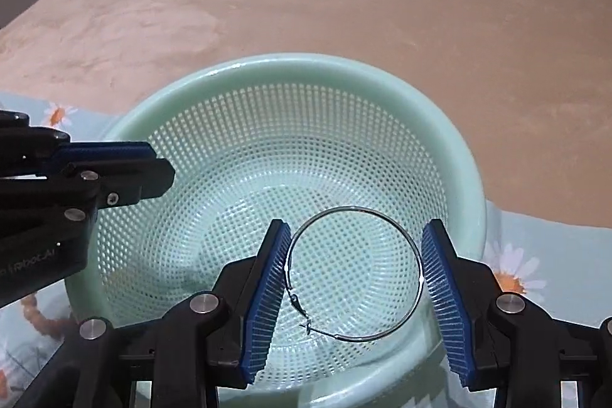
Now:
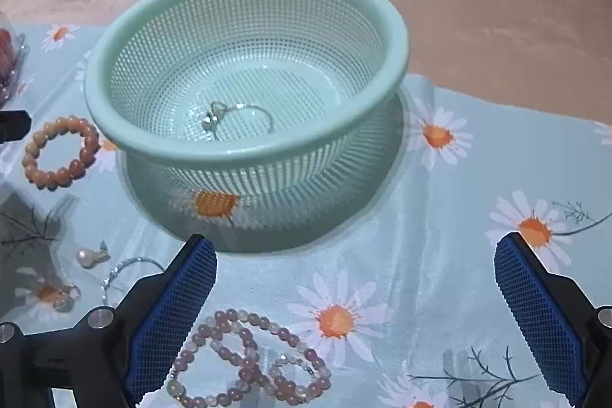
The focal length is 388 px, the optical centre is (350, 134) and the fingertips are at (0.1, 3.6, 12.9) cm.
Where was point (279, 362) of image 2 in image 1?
out of view
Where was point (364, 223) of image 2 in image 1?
out of view
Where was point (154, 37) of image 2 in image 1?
[162, 144]
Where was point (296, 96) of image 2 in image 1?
[332, 233]
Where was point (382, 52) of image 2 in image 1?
[445, 192]
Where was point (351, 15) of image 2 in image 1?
[402, 133]
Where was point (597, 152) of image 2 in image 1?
out of view
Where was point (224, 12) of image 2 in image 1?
[243, 115]
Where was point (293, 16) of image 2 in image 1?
[325, 121]
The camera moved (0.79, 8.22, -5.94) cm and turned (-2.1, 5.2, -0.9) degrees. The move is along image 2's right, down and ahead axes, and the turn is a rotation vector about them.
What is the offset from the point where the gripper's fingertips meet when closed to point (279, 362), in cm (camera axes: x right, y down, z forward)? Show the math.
Match in image 1: out of view, so can't triangulate
Depth ≈ 16.6 cm
Right of the camera ≈ -3.5 cm
Down from the camera ≈ 11.3 cm
From the fingertips = (right, down, depth) - fingertips = (-3.5, 11.3, 16.6) - (0.1, 3.6, 12.9) = (-3.6, 7.7, 3.7) cm
Would closing now pinch that exact spot? no
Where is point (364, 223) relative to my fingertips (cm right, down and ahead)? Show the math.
Match in image 1: out of view, so can't triangulate
Depth ≈ 22.3 cm
Right of the camera = (x - centre x) * depth / focal length = (364 - 350) * 22.3 / 388 = 0.8 cm
Down from the camera = (y - centre y) * depth / focal length = (223 - 134) * 22.3 / 388 = 5.1 cm
From the fingertips = (right, down, depth) - fingertips = (0.8, 5.1, 22.3) - (0.1, 3.6, 12.9) = (0.7, 1.5, 9.4) cm
Would closing now pinch that exact spot? no
